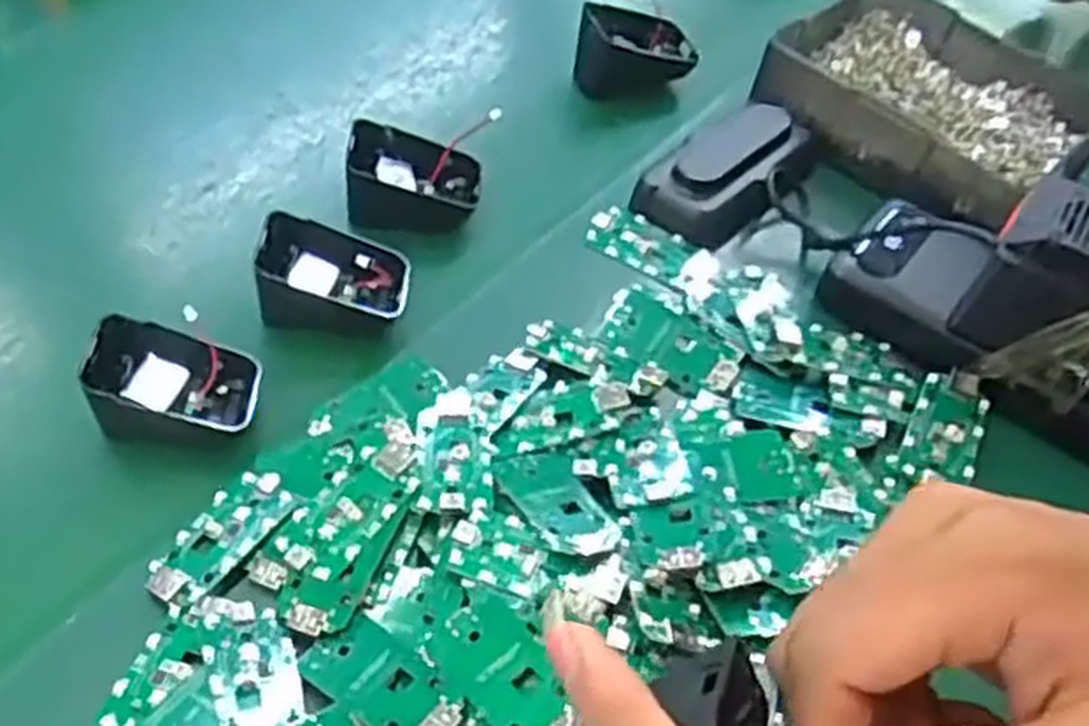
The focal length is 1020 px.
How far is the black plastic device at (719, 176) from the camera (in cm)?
52.7
